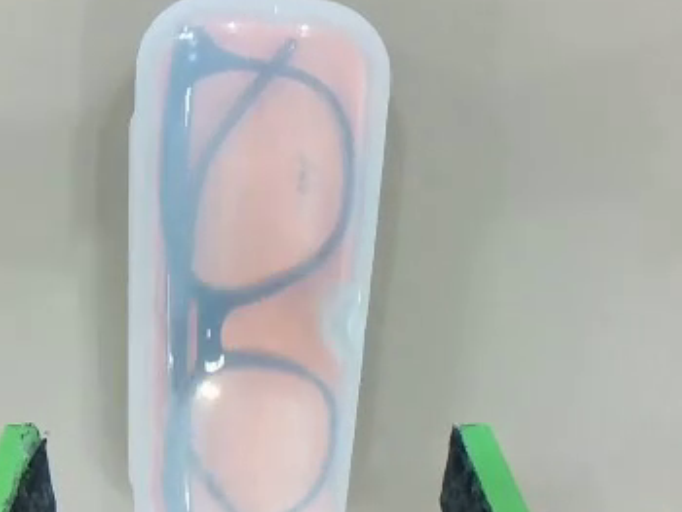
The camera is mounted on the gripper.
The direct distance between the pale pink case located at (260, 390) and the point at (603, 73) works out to 14.0 cm.
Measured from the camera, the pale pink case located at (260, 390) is 20.6 cm away.
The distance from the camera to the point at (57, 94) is 17.6 cm.
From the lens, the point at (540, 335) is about 21.4 cm away.
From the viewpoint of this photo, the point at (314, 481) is 21.7 cm away.
